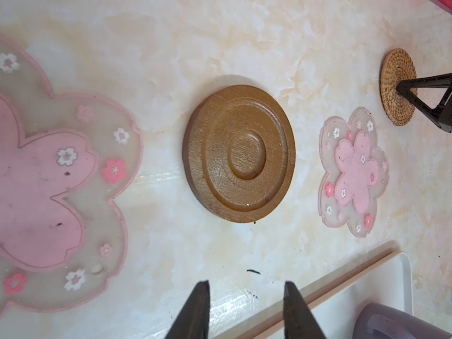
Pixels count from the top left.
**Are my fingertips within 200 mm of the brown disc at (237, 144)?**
Yes.

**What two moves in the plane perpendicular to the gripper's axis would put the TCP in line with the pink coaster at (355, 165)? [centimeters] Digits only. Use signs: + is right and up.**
+13.9, -7.0

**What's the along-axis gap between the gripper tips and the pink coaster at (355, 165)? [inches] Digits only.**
8.3

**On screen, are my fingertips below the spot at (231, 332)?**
No.

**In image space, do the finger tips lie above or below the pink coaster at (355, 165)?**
Below.

